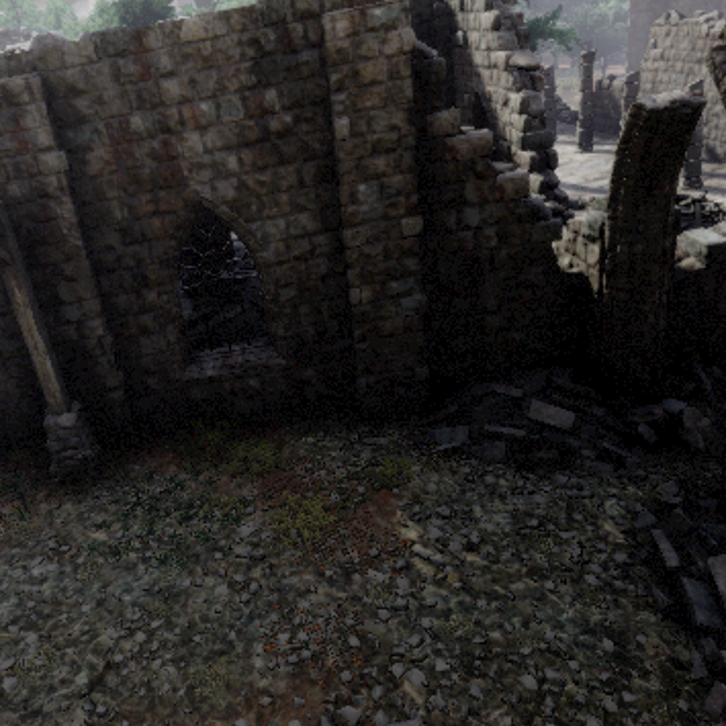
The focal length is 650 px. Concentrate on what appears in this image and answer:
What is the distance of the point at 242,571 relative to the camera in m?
9.14

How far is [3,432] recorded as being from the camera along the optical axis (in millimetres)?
11910

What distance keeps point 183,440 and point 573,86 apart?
69082 millimetres

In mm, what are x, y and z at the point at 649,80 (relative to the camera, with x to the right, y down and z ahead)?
(11447, -11506, 27006)

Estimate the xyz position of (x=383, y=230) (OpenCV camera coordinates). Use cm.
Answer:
(30, -226, 1094)

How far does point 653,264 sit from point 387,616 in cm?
698

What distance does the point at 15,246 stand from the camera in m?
9.40

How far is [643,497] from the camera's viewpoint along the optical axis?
10252mm

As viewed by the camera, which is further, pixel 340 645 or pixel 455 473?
pixel 455 473

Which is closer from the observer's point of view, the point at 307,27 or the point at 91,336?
the point at 307,27

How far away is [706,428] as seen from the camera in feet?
38.2

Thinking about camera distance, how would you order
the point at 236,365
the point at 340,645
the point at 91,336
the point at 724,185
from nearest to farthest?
the point at 340,645
the point at 91,336
the point at 236,365
the point at 724,185

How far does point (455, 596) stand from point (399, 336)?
4.71 m

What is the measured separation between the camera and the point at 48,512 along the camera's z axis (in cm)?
1032

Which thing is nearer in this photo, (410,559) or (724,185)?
(410,559)

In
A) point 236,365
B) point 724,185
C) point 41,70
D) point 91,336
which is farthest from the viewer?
point 724,185

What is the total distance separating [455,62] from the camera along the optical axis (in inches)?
741

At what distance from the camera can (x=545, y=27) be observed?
125ft

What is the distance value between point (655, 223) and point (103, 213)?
893cm

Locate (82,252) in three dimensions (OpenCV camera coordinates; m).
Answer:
(-4.65, -1.84, 10.31)

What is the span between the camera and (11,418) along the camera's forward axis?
38.7ft

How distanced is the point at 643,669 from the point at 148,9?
41.5 metres

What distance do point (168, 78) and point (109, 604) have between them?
25.1ft
